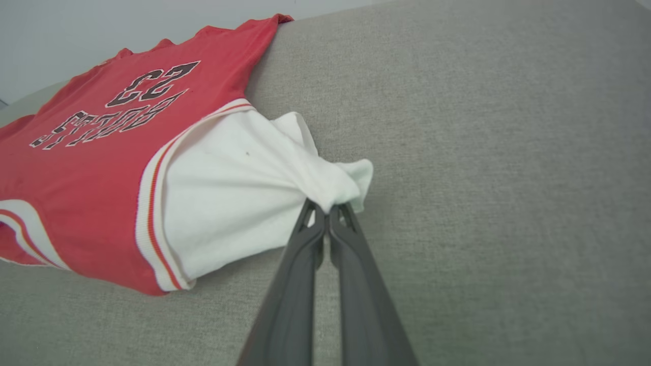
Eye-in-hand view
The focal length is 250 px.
(1) As seen in the photo, which lies farther from the camera: pixel x=552, y=343 or pixel x=86, y=13?
Solution: Pixel x=86, y=13.
(2) farther from camera: pixel x=581, y=210 or pixel x=403, y=56?
Solution: Pixel x=403, y=56.
(3) In three-dimensional space, how far apart are pixel x=552, y=343 and pixel x=392, y=203?
Solution: About 9.8 cm.
(4) Can you tell how far pixel x=466, y=287 is from the camera?
Solution: About 12.3 cm.
(5) depth of pixel x=256, y=37
Solution: About 29.0 cm.
(6) Pixel x=392, y=203 — depth?
Solution: About 15.2 cm.
(7) How far from pixel x=466, y=287 is pixel x=86, y=13?
Solution: About 79.4 cm.
